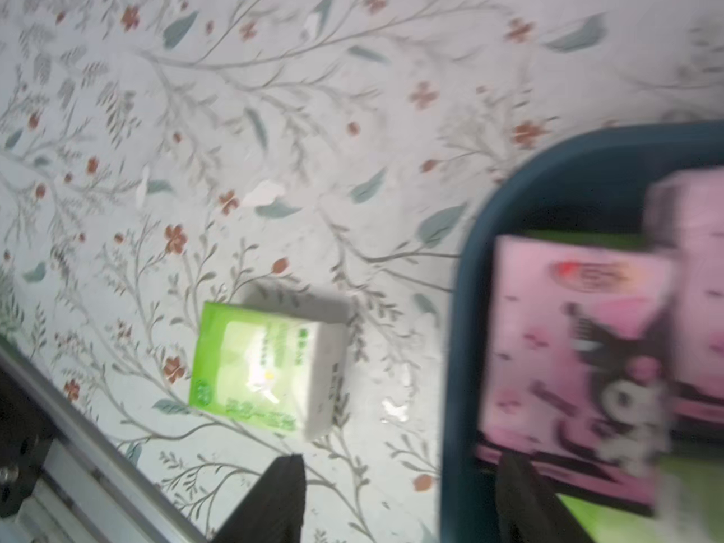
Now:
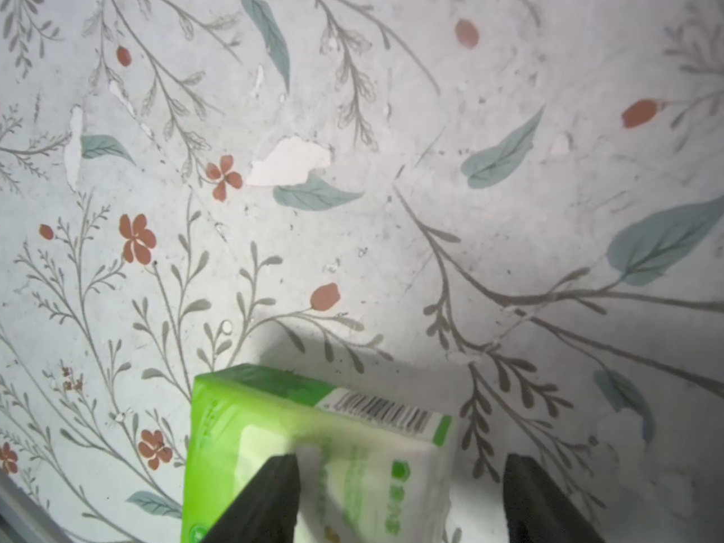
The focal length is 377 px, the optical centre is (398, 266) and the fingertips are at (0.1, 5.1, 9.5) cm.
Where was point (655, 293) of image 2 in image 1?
[437, 252]
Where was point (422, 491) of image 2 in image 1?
[315, 341]
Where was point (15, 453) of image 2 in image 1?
[78, 385]
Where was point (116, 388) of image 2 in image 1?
[153, 332]
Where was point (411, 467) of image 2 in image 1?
[309, 331]
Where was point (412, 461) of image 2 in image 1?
[309, 328]
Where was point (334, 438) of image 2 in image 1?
[272, 323]
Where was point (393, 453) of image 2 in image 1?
[300, 325]
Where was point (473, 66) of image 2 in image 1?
[356, 144]
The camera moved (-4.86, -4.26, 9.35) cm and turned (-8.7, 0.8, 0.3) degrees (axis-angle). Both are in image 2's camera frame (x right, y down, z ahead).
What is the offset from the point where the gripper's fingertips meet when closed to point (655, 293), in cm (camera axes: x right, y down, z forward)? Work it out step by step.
Match in image 1: (437, 252)
Lens distortion: small
Without the rotation = (437, 252) rotated by (8.7, -0.8, -0.3) degrees = (432, 194)
Shift in x = 432 − 655 = -223 px
Pixels from centre = 432 − 398 = 34 px
Depth = (focal length × move right − pixels from centre × move ahead) / shift = (377 × (-4.86) − 34 × 9.35) / (-223) = (-1832.22 − 317.9) / (-223) = -2150.12 / (-223) = 9.6 cm
Right of the camera = (x − centre x) × depth / focal length = (655 − 398) × 9.6 / 377 = 6.5 cm
Down from the camera = (y − centre y) × depth / focal length = (293 − 266) × 9.6 / 377 = 0.7 cm
From the fingertips = (right, down, depth) − fingertips = (6.5, 0.7, 9.6) − (0.1, 5.1, 9.5) = (6.4, -4.4, 0.1) cm
If I closed now, would that point be between the fingertips? no
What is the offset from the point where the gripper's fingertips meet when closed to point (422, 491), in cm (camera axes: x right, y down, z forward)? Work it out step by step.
Match in image 1: (315, 341)
Lens distortion: small
Without the rotation = (315, 341) rotated by (8.7, -0.8, -0.3) degrees = (311, 283)
Shift in y = 283 − 491 = -208 px
Pixels from centre = 283 − 266 = 17 px
Depth = (focal length × move down − pixels from centre × move ahead) / shift = (377 × (-4.26) − 17 × 9.35) / (-208) = (-1606.02 − 158.95) / (-208) = -1764.97 / (-208) = 8.5 cm
Right of the camera ≈ 0.5 cm
Down from the camera ≈ 4.7 cm
From the fingertips = (right, down, depth) − fingertips = (0.5, 4.7, 8.5) − (0.1, 5.1, 9.5) = (0.4, -0.4, -1.0) cm
If I closed now, would that point be between the fingertips? yes
